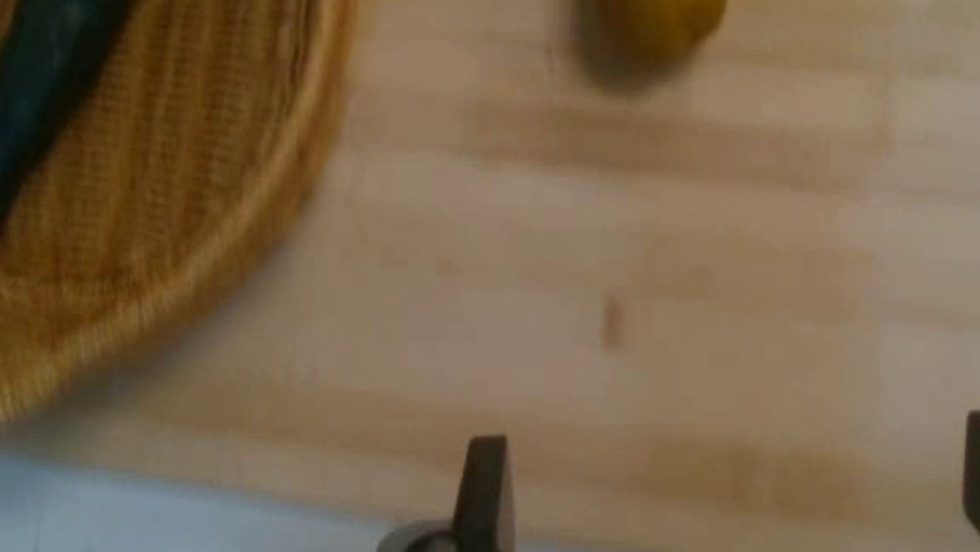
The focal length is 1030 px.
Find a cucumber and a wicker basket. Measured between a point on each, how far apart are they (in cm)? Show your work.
Cucumber: pixel (70, 12), depth ≈ 40.5 cm
Wicker basket: pixel (191, 157), depth ≈ 42.6 cm
Gap across the image ≈ 6.7 cm
Depth gap = 42.6 - 40.5 = 2.1 cm
Total distance = √(gap across the image² + depth gap²) = √(6.7² + 2.1²) = 7.0 cm
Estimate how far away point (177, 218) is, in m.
0.424
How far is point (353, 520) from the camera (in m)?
0.413
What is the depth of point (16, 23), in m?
0.405
